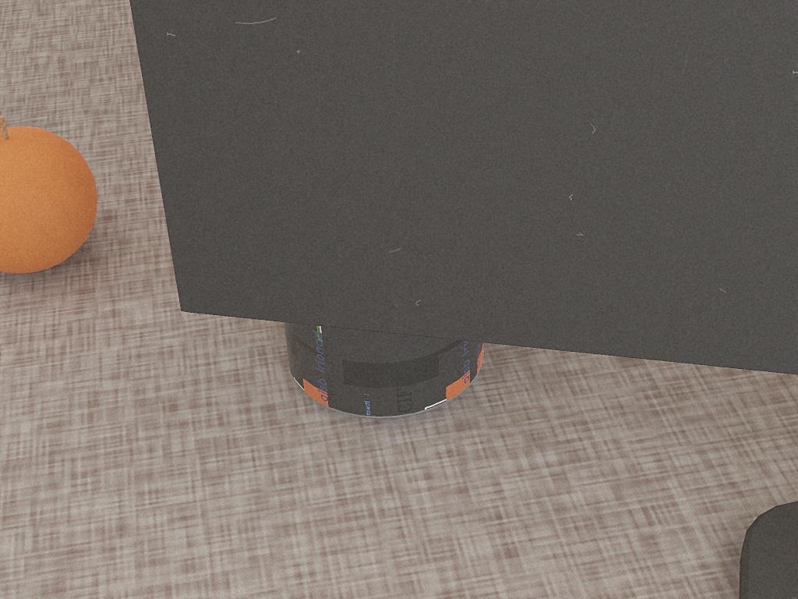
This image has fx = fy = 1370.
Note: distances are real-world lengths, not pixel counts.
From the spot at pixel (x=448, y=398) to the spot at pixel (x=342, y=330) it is 5.2 cm.
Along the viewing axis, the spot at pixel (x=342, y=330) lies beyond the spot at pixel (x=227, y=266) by 14.6 cm.
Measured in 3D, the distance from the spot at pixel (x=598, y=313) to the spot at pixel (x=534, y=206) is 3.1 cm.
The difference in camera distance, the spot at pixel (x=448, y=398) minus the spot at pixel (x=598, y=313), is 18.7 cm.
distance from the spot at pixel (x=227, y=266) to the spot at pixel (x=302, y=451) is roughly 17.2 cm
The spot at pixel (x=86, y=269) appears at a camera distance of 58.2 cm.
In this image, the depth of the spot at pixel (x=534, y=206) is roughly 29.6 cm.
